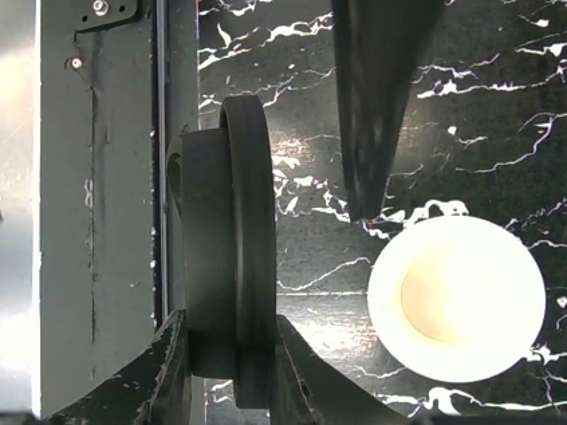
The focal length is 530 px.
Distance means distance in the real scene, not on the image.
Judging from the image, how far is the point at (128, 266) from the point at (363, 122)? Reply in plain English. I'd say 15.5 inches.
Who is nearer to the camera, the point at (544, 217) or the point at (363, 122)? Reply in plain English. That's the point at (363, 122).
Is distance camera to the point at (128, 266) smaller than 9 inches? no
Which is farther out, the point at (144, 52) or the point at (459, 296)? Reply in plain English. The point at (144, 52) is further.
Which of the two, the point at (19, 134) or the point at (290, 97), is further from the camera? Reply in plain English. The point at (19, 134) is more distant.
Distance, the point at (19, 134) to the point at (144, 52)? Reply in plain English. The distance is about 5.9 inches.
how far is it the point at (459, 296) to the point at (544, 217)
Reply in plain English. It's about 4.8 inches.
